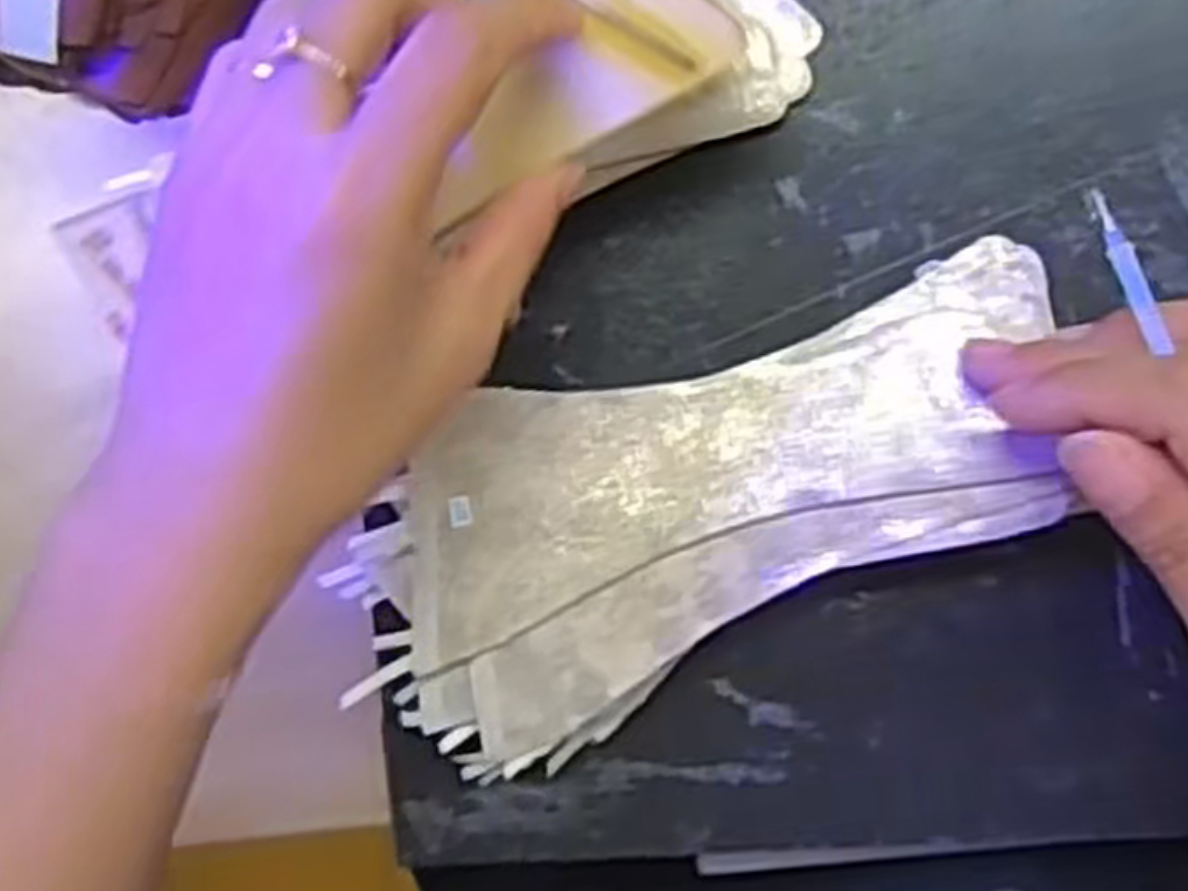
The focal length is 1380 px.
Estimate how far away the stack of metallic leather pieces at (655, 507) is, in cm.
35.1
